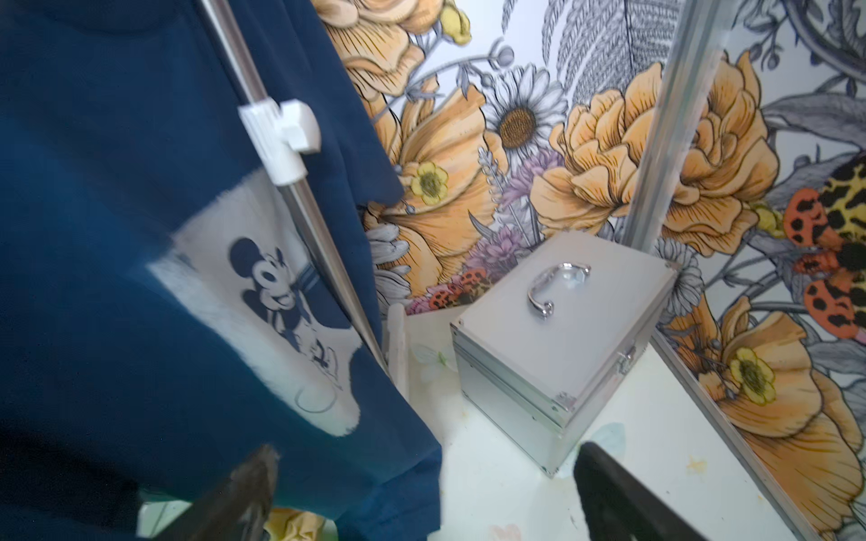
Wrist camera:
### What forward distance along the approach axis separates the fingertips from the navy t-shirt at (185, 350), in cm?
6.7

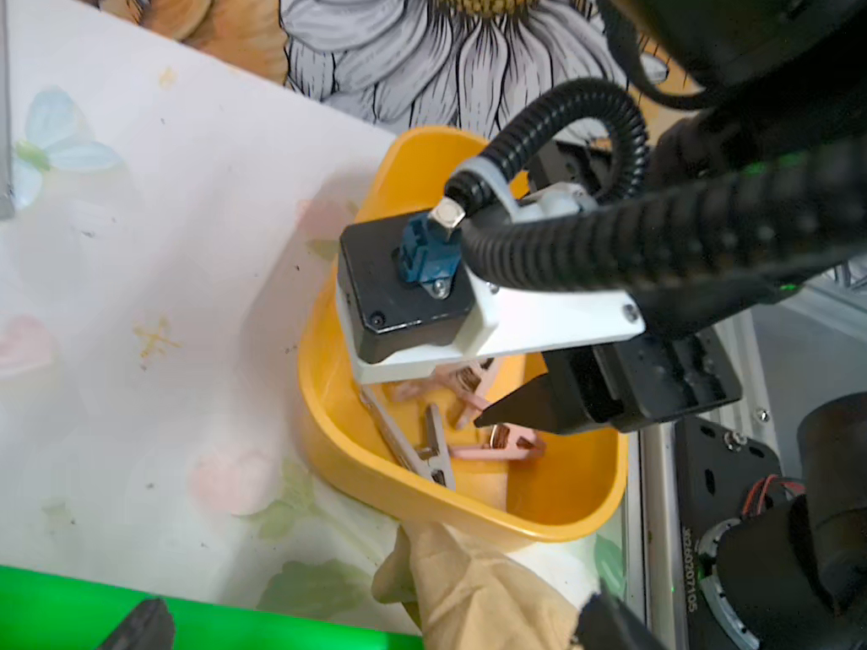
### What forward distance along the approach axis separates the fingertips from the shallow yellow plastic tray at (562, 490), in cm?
15.9

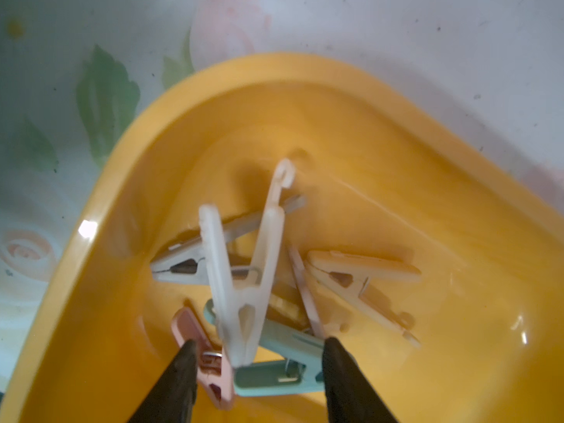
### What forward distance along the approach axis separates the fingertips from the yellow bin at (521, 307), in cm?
4.6

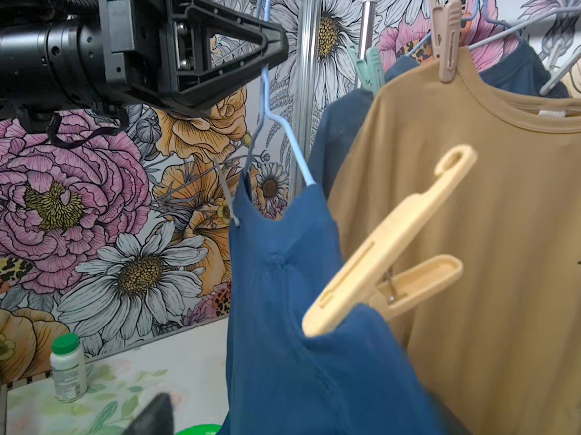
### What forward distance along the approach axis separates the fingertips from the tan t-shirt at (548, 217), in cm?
23.1

